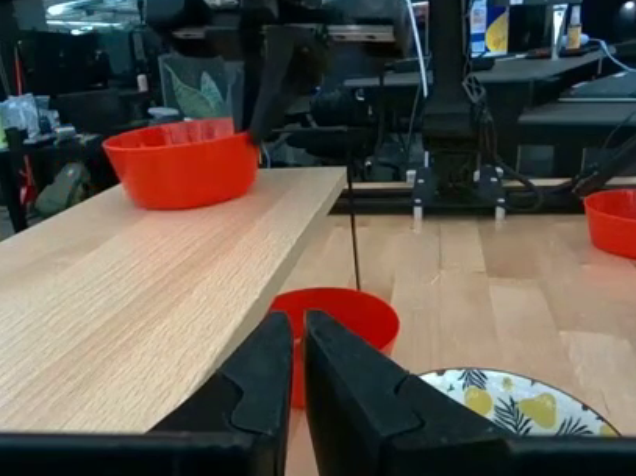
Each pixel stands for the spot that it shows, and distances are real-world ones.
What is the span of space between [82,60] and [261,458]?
410.3 centimetres

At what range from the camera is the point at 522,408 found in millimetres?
307

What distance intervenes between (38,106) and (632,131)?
301.2 cm

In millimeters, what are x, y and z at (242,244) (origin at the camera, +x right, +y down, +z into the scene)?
(-43, 4, 283)

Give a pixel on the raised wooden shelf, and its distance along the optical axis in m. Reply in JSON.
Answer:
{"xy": [60, 305], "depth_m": 0.227}

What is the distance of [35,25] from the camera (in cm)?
354.5

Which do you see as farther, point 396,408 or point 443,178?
point 443,178

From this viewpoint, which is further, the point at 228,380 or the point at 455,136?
the point at 455,136

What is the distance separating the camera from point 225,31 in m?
0.353

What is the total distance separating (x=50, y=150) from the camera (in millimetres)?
2653

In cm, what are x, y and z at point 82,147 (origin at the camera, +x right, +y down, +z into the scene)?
(-133.3, -51.4, 271.1)

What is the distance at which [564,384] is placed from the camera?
1.281 feet

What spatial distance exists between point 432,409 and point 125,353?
151mm

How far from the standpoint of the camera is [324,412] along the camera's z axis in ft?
0.275

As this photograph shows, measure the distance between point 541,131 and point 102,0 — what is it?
144.41 inches

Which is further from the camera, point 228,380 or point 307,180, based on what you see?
point 307,180

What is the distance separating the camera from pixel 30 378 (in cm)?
17.4

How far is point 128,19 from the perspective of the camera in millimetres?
3599
